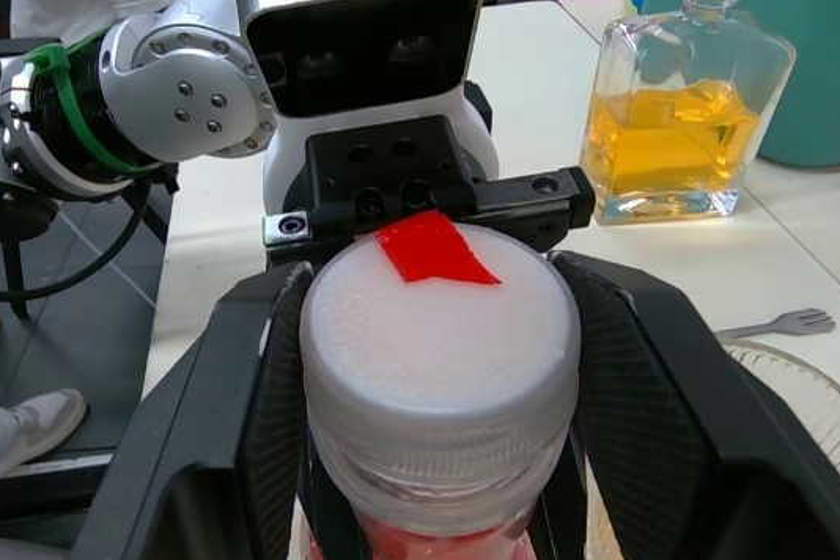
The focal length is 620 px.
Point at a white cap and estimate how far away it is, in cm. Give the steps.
Location: (444, 379)
Endpoints: (306, 395), (575, 367)
Apparent span = √((575 − 306)² + (395 − 367)²) = 270 px
Physical span ≈ 3.7 cm
Distance from the camera = focal length × physical span ÷ apparent span = 620 × 3.7 ÷ 270 = 8.5 cm
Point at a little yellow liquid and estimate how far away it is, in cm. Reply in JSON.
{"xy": [664, 150], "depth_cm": 37.7}
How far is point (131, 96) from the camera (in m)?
0.22
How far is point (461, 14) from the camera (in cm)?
10.4
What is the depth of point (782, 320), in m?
0.34
